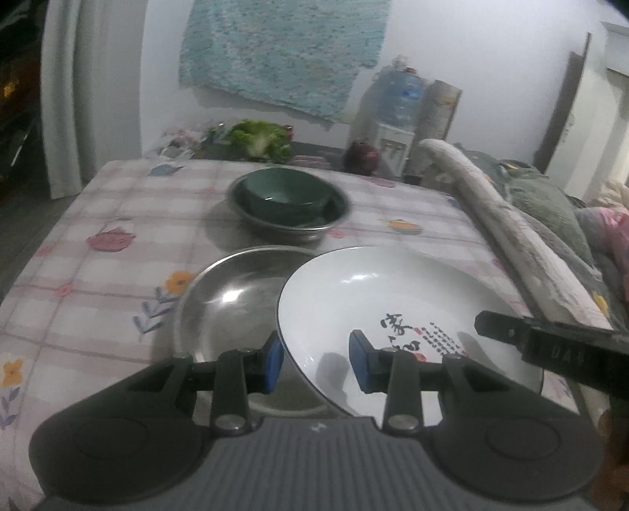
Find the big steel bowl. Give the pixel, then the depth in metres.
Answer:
(232, 298), 0.277 metres

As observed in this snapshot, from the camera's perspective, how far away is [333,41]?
1.57m

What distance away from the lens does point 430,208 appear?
56.8 cm

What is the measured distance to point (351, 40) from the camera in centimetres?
156.8

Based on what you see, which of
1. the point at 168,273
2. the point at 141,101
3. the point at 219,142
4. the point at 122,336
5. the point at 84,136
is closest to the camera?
the point at 122,336

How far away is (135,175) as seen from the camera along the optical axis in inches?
17.79

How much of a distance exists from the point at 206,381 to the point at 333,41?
2.19 meters

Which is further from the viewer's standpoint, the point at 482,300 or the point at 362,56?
the point at 362,56

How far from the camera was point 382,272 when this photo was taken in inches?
8.89

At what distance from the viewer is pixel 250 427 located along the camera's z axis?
6.0 cm

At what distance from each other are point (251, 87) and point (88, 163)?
119.8 cm

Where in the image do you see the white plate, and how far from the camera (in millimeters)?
(393, 298), 213 millimeters

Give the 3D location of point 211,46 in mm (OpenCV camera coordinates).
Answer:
(-716, -1511, 1483)

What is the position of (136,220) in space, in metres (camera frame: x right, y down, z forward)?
(-0.257, -0.067, 0.359)

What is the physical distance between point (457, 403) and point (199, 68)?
227.6 cm

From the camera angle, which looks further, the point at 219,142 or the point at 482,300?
the point at 219,142

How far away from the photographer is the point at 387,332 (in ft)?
0.63

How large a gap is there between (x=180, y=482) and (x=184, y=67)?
2.33m

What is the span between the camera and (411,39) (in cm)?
152.6
